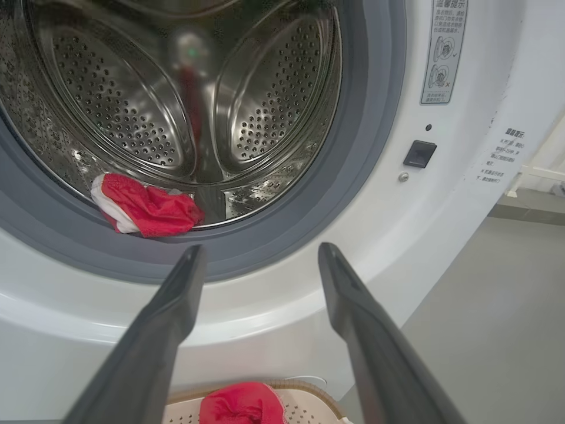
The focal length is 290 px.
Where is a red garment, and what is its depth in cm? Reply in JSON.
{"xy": [244, 404], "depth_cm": 32.7}
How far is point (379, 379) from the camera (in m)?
0.061
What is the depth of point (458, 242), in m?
0.279
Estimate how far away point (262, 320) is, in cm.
31.8
